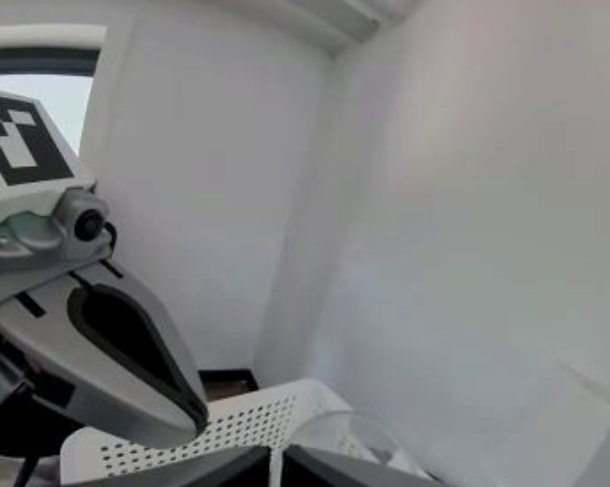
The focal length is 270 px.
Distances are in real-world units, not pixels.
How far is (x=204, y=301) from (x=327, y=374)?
0.810m

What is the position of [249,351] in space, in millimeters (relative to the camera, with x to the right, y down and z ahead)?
(-364, 694, 1612)

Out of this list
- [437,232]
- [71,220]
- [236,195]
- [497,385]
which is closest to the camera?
[71,220]

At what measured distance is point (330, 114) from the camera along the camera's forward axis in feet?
4.269

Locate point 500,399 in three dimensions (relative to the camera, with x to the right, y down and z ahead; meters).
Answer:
(0.430, 0.302, 0.439)

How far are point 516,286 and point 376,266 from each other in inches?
17.11

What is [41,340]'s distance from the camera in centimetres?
6.9

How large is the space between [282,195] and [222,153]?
1.221ft

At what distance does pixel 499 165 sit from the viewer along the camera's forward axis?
1.899ft

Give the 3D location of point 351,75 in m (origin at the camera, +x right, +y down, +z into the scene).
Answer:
(0.215, -0.773, 1.193)

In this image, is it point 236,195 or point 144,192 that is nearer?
point 144,192

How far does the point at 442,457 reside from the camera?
484 mm

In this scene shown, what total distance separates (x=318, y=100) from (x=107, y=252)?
1479mm

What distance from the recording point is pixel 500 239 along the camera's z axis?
0.545m

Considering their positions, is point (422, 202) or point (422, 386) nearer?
point (422, 386)

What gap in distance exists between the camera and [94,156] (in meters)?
1.004

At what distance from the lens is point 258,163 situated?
52.93 inches

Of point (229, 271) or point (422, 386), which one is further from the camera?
point (229, 271)

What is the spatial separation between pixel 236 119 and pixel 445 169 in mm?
951

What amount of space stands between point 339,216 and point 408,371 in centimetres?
64.9

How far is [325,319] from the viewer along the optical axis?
1.049 meters

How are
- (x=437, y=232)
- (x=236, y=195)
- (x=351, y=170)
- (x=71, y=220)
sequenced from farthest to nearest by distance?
1. (x=236, y=195)
2. (x=351, y=170)
3. (x=437, y=232)
4. (x=71, y=220)

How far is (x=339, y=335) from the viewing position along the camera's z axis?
37.40 inches
